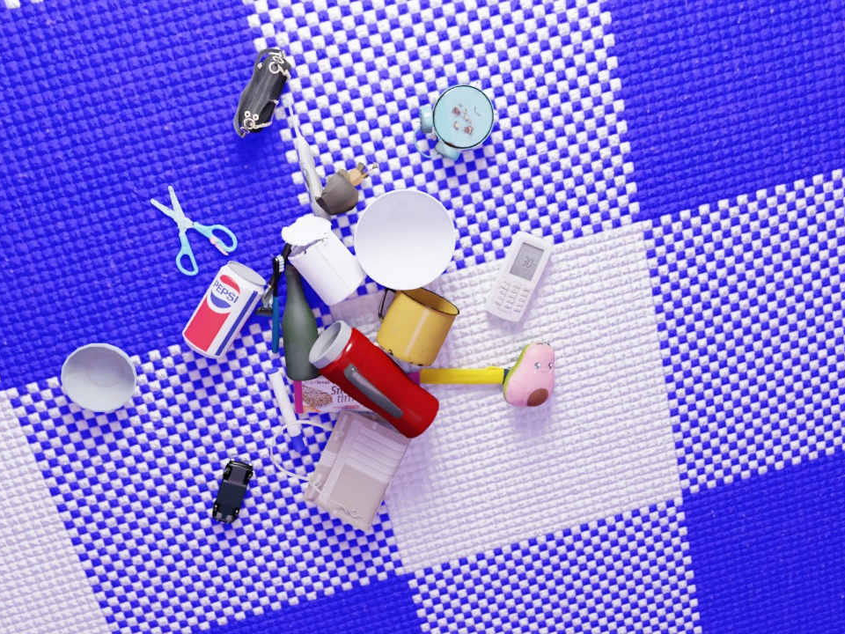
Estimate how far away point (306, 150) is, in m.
1.142
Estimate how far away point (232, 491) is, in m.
1.267
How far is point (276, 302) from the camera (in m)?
1.187
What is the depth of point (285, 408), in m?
1.252
